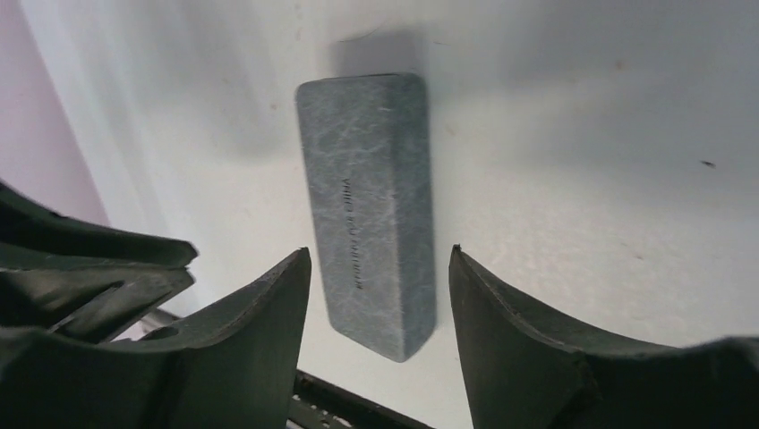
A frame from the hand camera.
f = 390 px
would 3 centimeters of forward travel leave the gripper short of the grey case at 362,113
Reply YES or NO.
YES
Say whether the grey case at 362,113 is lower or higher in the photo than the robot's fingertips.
higher
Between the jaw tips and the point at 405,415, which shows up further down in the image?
the point at 405,415
